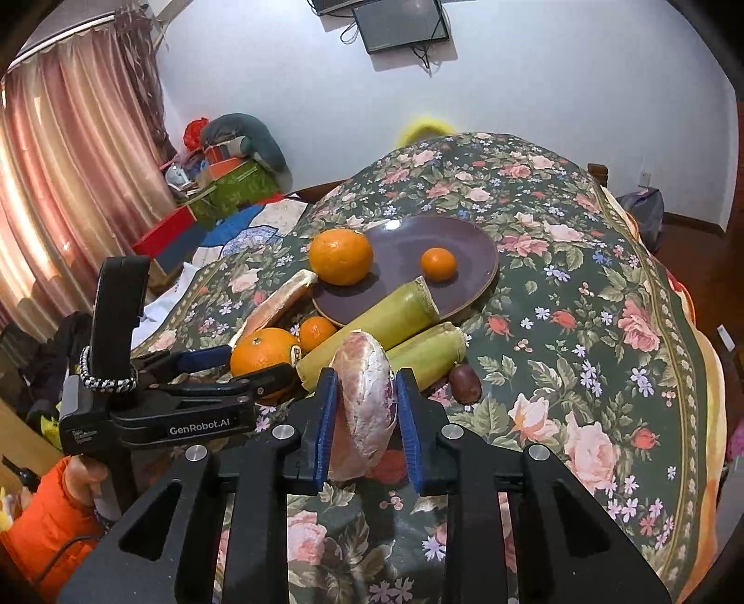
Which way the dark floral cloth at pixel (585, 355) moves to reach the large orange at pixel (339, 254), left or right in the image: left.
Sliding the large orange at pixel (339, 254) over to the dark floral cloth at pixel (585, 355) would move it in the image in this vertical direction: down.
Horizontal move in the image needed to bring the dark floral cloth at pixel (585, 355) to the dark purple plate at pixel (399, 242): left.
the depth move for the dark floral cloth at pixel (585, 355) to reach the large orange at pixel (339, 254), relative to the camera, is farther
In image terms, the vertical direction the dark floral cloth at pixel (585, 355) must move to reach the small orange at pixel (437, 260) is up.
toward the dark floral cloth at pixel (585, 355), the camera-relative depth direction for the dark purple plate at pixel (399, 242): closer
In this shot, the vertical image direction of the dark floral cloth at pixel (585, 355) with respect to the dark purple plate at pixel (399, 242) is down.
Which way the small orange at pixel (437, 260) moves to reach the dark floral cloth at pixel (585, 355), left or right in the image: right.
